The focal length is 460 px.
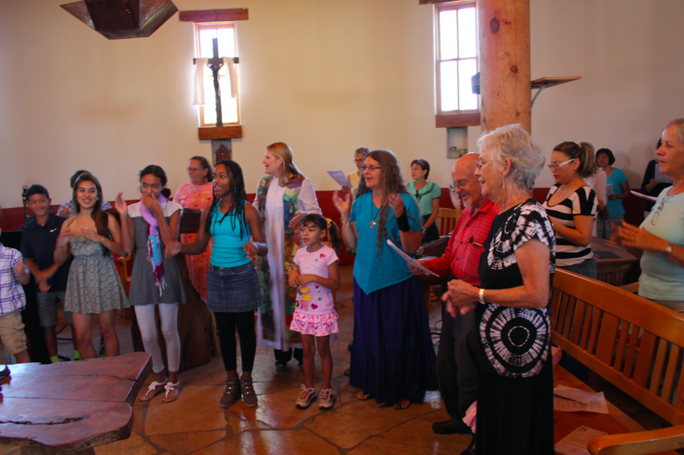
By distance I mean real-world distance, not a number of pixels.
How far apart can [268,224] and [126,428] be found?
2.08 meters

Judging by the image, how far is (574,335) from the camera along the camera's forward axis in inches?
86.8

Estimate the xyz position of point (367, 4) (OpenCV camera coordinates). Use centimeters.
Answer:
(40, -347, 712)

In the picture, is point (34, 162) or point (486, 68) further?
point (34, 162)

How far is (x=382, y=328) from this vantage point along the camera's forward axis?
293 cm

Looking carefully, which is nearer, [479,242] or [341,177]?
[479,242]

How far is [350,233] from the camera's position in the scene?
3.10 metres

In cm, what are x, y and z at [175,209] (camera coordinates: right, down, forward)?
(-123, -14, 337)

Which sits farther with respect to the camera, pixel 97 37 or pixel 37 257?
pixel 97 37

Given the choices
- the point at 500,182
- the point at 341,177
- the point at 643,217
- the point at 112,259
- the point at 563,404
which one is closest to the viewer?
the point at 500,182

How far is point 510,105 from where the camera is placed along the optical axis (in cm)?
275

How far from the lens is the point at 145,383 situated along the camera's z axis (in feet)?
11.6

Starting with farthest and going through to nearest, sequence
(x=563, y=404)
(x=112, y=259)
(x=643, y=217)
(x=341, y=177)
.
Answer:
(x=643, y=217) > (x=341, y=177) > (x=112, y=259) > (x=563, y=404)

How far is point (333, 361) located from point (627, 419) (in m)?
2.43

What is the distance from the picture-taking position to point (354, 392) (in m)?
3.28

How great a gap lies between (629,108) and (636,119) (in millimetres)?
184

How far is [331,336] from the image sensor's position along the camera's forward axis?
4293 millimetres

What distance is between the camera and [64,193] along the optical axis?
7500 mm

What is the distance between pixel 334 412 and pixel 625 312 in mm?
1874

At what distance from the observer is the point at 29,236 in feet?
12.1

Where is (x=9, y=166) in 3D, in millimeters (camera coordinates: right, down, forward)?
(-5430, -993, 7477)

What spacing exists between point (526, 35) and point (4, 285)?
3904 mm

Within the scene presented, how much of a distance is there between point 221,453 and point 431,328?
2.47 meters
